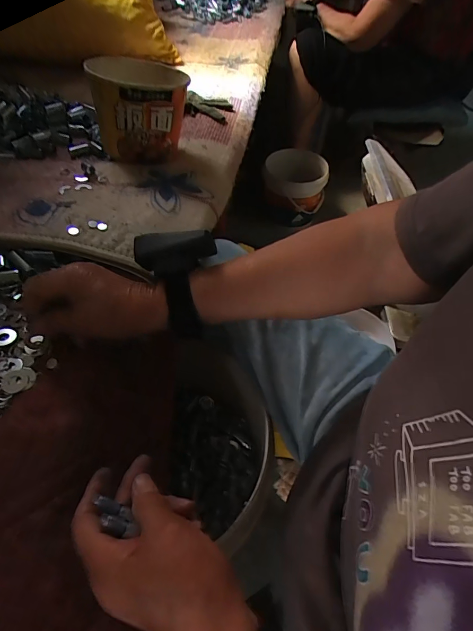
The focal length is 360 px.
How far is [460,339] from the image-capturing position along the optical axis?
0.635ft

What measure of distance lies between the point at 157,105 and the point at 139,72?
0.126 meters

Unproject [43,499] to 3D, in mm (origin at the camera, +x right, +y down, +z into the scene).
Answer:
(-141, 135, 267)

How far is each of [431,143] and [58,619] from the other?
1.501m

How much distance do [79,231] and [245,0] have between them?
1.151m

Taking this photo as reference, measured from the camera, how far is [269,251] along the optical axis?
12.51 inches

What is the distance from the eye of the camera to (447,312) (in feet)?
0.683

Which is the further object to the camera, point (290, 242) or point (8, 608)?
point (290, 242)

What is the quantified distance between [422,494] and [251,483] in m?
0.350

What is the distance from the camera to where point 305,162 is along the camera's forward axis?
46.16 inches

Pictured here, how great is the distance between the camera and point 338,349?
41.8cm

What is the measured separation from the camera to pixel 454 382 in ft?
0.609

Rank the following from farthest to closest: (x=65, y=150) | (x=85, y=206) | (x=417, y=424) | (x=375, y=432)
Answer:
1. (x=65, y=150)
2. (x=85, y=206)
3. (x=375, y=432)
4. (x=417, y=424)

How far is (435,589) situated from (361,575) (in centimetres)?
4.8

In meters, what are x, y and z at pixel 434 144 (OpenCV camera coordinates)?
(0.675, -0.584, 1.242)

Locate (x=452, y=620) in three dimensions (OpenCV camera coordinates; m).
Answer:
(0.084, 0.119, 0.141)

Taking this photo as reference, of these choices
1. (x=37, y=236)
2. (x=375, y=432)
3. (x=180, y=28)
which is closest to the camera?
(x=375, y=432)

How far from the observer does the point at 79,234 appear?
40.6cm

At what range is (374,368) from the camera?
409mm

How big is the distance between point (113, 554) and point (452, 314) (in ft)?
0.793

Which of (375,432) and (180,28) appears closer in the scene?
(375,432)

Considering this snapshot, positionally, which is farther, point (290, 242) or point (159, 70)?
point (159, 70)

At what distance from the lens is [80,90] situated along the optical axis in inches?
27.25
